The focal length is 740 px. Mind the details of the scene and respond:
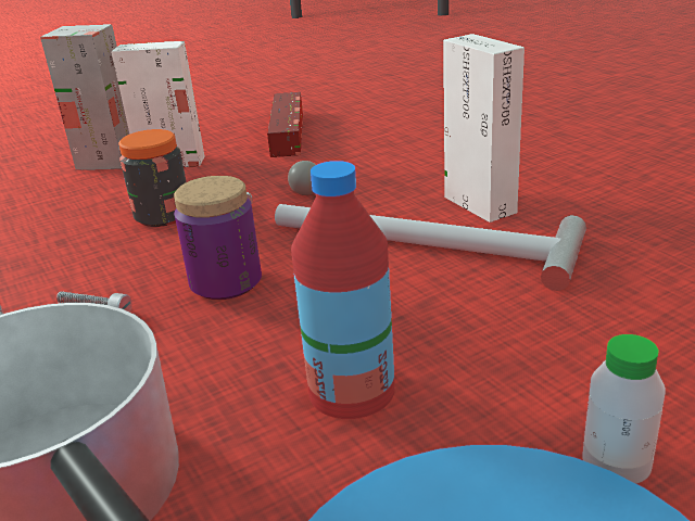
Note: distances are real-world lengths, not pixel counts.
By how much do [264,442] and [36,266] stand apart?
40.4 centimetres

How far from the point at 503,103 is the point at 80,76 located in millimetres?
565

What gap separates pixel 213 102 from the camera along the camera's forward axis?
1303mm

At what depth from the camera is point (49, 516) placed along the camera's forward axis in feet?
1.408

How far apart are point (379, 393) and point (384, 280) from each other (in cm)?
9.2

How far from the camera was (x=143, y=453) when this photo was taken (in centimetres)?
46.6

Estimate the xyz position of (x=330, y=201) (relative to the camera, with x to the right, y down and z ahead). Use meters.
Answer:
(-0.011, -0.039, 0.493)

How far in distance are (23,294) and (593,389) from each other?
0.566 meters

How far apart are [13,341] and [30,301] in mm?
208

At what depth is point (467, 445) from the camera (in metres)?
0.523

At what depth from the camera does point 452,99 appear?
0.817m

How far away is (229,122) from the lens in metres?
1.201

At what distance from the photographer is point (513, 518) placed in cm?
45.7

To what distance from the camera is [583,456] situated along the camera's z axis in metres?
0.500

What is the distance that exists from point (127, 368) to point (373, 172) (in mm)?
501

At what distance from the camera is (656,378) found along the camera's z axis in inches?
17.86

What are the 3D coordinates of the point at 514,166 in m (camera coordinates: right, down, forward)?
(0.183, -0.103, 0.807)

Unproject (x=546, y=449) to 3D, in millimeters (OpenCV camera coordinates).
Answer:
(139, 132, 513)
